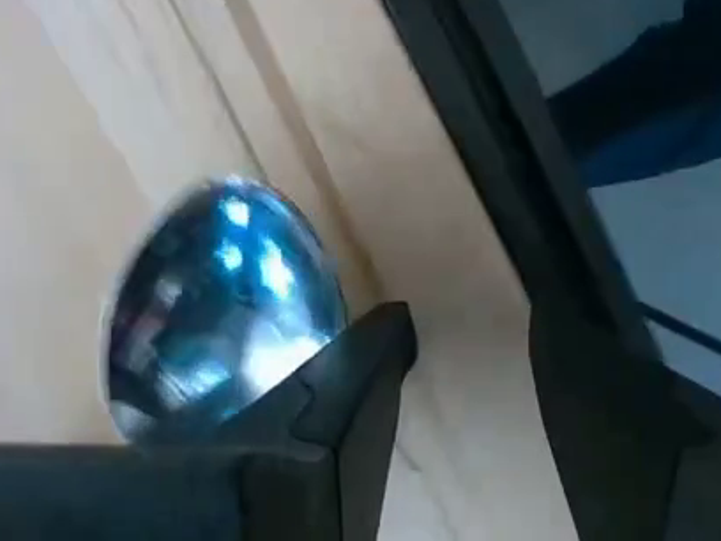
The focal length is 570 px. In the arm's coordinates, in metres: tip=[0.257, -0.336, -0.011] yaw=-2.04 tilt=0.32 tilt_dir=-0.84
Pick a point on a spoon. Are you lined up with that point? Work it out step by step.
Spoon: pixel (212, 310)
Going straight down, the gripper lands at: (464, 328)
Offset right in the image ≈ -0.046 m
Offset up in the image ≈ 0.006 m
Image right, in the arm's axes = (cos(yaw), sin(yaw)) = (cos(-2.04), sin(-2.04)) = (-0.452, -0.892)
Image up, in the arm's axes = (-sin(yaw), cos(yaw)) = (0.892, -0.452)
Move = offset right * image right + offset up * image up = -0.046 * (-0.452, -0.892) + 0.006 * (0.892, -0.452) = (0.026, 0.038) m
Target = tip + move = (0.257, -0.336) + (0.026, 0.038) = (0.283, -0.298) m
Distance to move = sqrt(0.026^2 + 0.038^2) = 0.046 m
Lined up (within 0.02 m)? 0.046 >= 0.02, so no
